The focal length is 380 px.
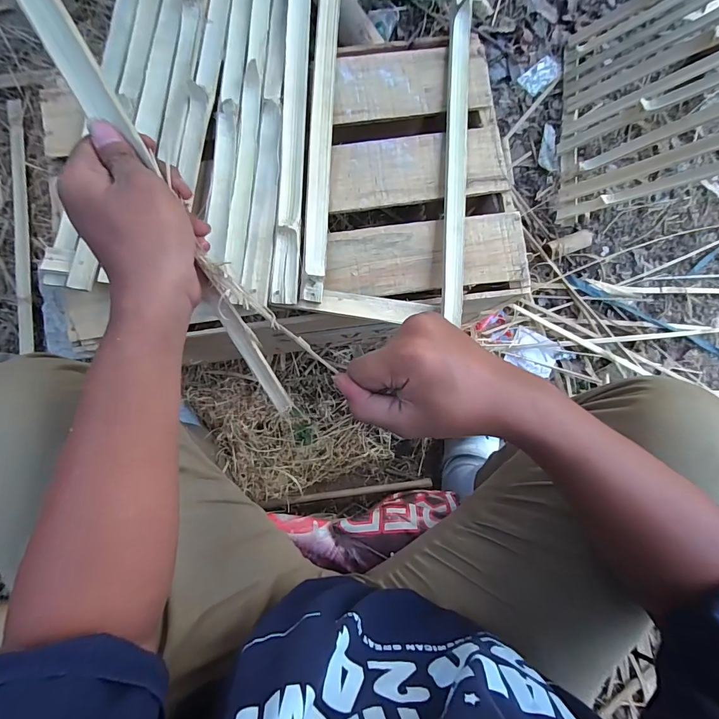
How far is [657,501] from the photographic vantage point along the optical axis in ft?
0.85

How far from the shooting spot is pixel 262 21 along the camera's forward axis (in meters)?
0.50

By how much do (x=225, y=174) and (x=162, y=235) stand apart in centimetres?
28.8

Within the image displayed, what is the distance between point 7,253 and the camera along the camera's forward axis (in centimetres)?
79.6

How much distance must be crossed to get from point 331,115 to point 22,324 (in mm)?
730

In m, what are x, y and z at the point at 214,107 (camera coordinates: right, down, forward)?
(-0.186, -0.324, 0.483)

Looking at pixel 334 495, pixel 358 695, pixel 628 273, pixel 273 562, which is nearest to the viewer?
pixel 358 695

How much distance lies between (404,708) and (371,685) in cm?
3.3

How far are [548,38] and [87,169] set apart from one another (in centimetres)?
109.8

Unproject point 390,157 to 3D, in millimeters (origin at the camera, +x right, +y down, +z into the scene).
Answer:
(40, -267, 503)

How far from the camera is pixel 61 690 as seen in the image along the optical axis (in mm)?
198

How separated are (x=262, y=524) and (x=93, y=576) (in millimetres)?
224

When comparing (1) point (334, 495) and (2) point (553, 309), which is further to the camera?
(2) point (553, 309)

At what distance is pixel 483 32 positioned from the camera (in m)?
0.88

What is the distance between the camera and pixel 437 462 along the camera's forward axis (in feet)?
2.65

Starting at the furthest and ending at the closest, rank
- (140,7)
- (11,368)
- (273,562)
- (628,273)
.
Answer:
(628,273) > (140,7) > (273,562) > (11,368)

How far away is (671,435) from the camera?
0.34 metres

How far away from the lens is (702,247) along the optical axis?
0.86 metres

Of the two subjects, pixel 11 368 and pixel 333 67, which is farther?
pixel 333 67

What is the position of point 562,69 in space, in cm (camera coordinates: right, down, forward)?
(47.1, -67.5, 88.8)

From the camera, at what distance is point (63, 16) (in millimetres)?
233

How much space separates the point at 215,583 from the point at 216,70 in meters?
0.60

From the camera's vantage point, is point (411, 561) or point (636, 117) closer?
point (411, 561)
